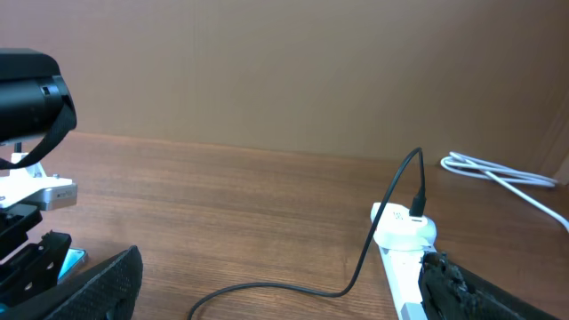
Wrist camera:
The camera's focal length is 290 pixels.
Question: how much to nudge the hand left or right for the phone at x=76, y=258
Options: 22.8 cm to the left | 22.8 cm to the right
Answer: 22.8 cm to the left

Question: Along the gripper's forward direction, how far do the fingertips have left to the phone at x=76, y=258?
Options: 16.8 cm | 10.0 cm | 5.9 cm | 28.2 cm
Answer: 16.8 cm

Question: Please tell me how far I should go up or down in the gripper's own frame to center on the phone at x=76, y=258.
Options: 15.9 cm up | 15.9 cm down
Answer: 15.9 cm down

